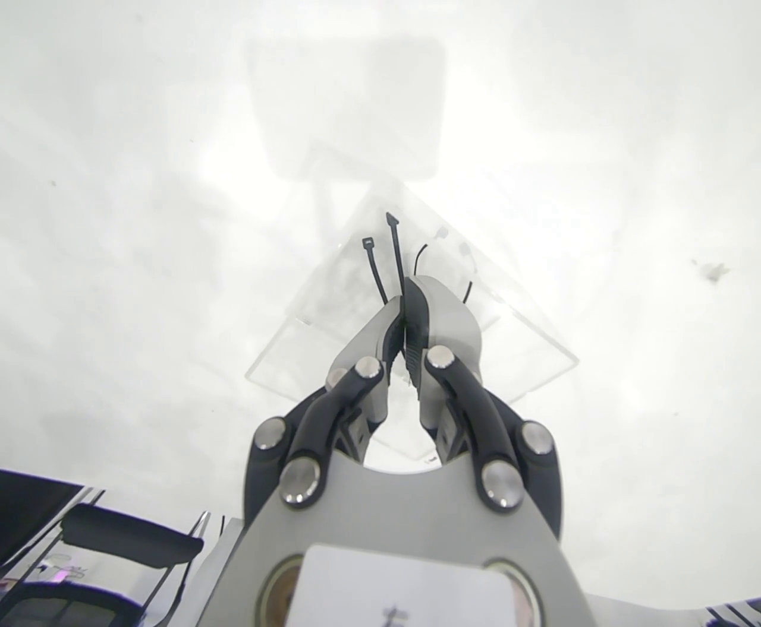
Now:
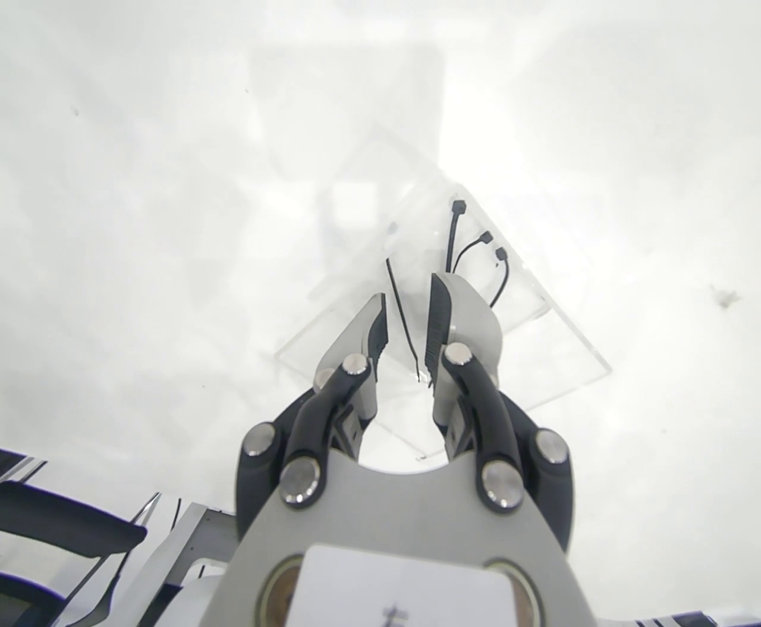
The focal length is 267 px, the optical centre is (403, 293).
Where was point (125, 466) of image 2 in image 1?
[160, 488]
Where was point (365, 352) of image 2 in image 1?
moved
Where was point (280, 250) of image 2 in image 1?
[248, 276]
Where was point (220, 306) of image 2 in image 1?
[207, 334]
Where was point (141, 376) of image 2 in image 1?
[154, 405]
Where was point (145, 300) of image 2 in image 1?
[140, 336]
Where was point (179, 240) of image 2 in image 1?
[156, 278]
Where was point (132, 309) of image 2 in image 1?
[131, 346]
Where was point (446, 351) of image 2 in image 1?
moved
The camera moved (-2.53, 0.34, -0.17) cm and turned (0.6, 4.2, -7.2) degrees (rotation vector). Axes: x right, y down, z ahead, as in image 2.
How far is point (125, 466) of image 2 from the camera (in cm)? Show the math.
Same point in image 1: (160, 488)
Lens distortion: small
With the camera's turn undone = (160, 488) rotated by (-0.6, -4.2, 7.2) degrees = (94, 472)
Shift in x = 94 - 125 = -31 px
Pixels from centre = 94 - 403 = -309 px
Depth = (focal length × move right - pixels from centre × move ahead) / shift = (267 × (-2.53) - (-309) × (-0.17)) / (-31) = (-675.51 - 52.53) / (-31) = -728.04 / (-31) = 23.5 cm
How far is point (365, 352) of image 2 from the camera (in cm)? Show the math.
Same point in image 1: it moved, so can't triangulate
Depth by eye ≈ 9.2 cm
